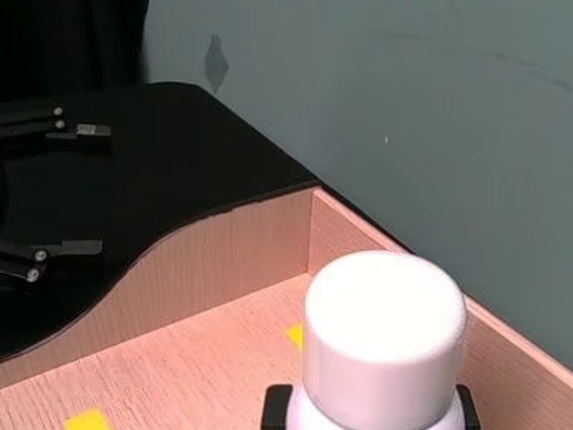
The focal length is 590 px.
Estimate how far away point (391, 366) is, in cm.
11.0
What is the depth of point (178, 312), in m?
0.28
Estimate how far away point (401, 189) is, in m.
0.51
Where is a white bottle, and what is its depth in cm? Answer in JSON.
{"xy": [376, 412], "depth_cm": 11.5}
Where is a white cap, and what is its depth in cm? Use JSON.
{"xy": [385, 313], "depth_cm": 11.8}
